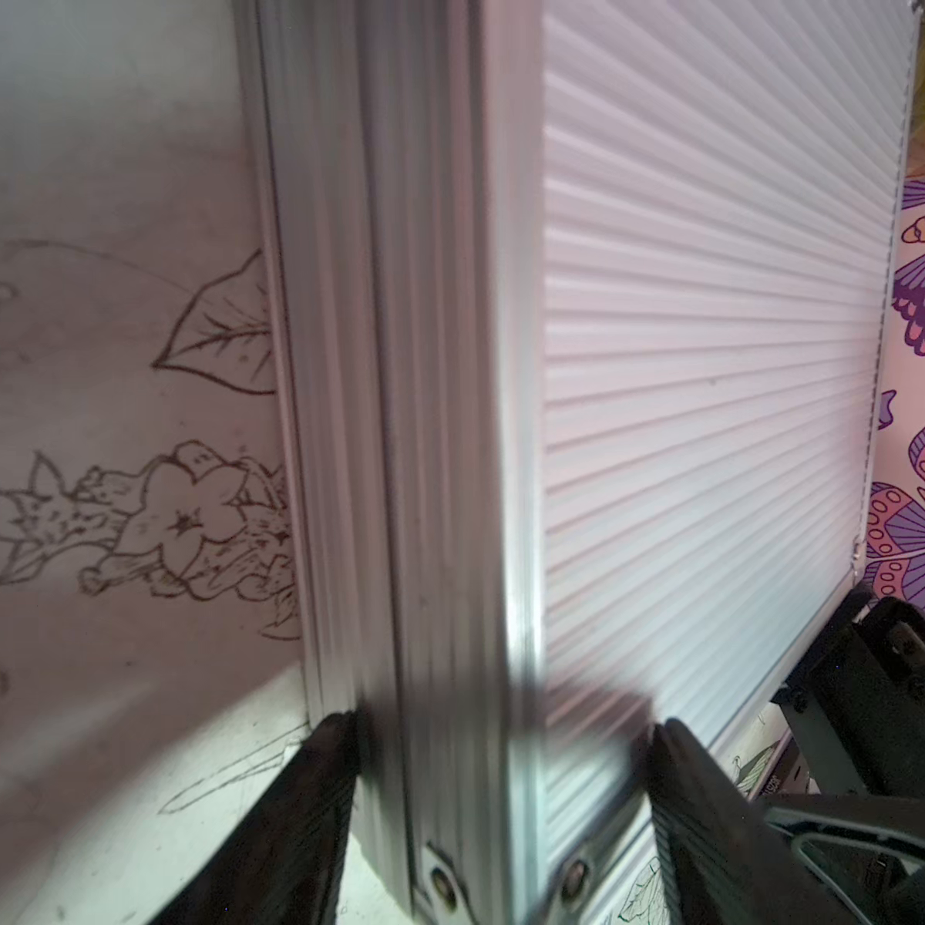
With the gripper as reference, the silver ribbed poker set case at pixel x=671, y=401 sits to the right.
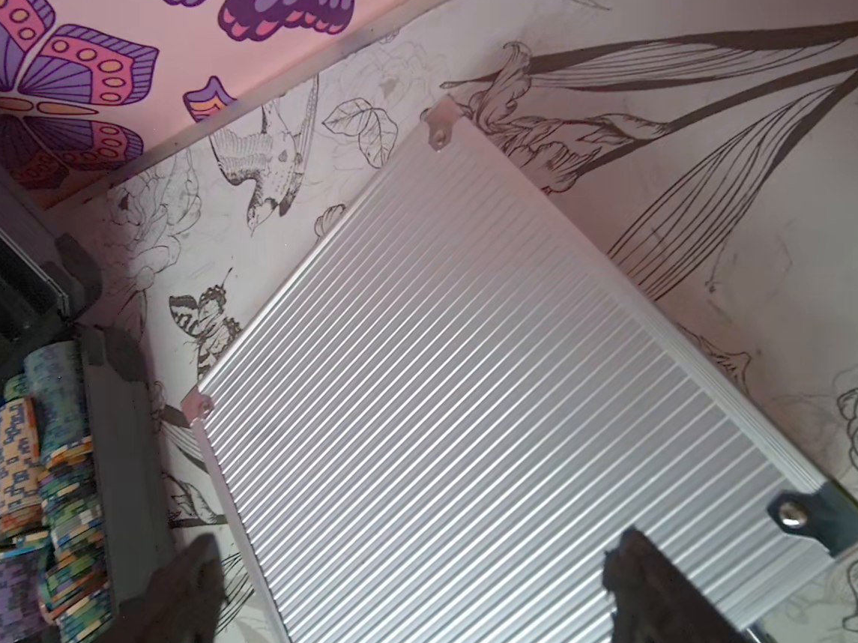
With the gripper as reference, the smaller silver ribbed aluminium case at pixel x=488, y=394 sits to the right.
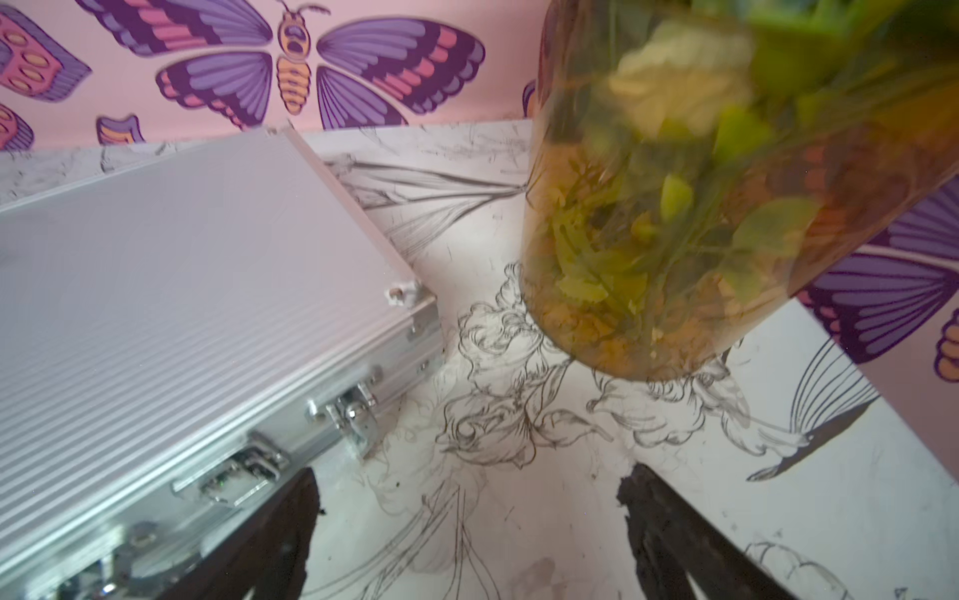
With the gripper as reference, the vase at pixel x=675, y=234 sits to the right.
